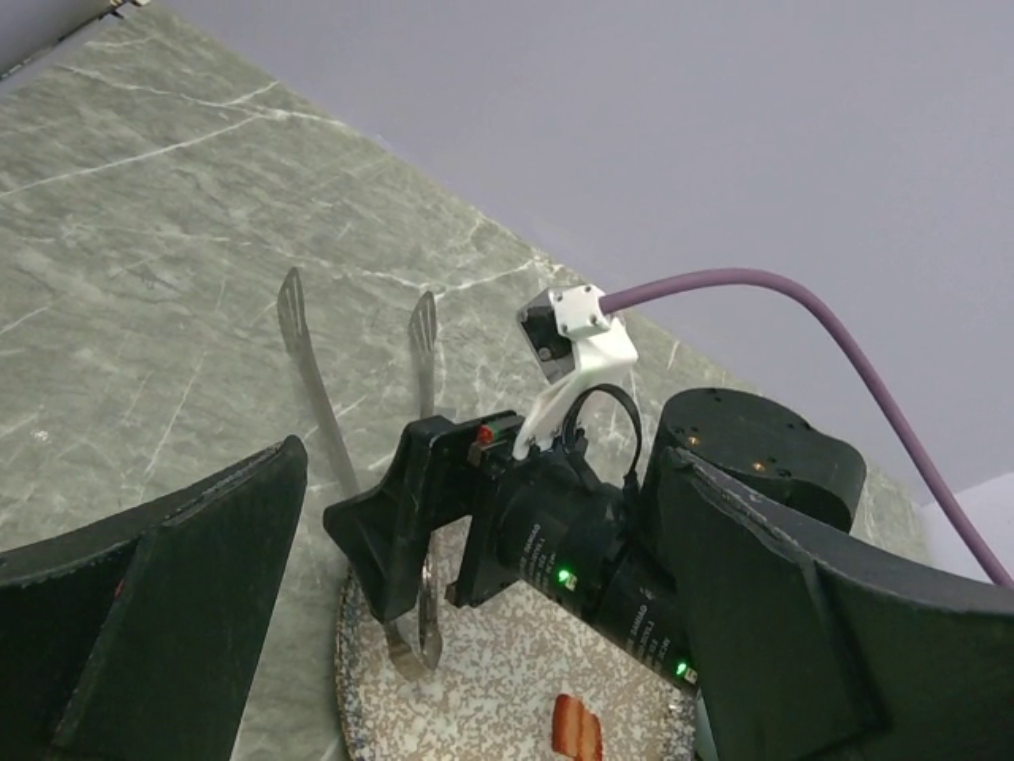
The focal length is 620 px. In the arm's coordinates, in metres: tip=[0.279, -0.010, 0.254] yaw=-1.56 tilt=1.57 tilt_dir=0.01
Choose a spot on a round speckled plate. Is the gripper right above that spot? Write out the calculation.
Round speckled plate: pixel (515, 650)
Spot straight below the gripper: (217, 676)
Gap right in the picture ≈ 0.173 m
Gap up in the picture ≈ 0.040 m
Picture right, in the arm's axes = (cos(yaw), sin(yaw)) = (cos(-1.56), sin(-1.56)) = (0.011, -1.000)
Picture up, in the arm's axes = (-sin(yaw), cos(yaw)) = (1.000, 0.011)
Move = gap right · picture right + gap up · picture up = 0.173 · (0.011, -1.000) + 0.040 · (1.000, 0.011) = (0.042, -0.173) m
Target = tip + move = (0.279, -0.010) + (0.042, -0.173) = (0.321, -0.183) m
Distance to move = √(0.042² + (-0.173)²) = 0.178 m
Lined up (within 0.02 m)? 0.178 ≥ 0.02, so no
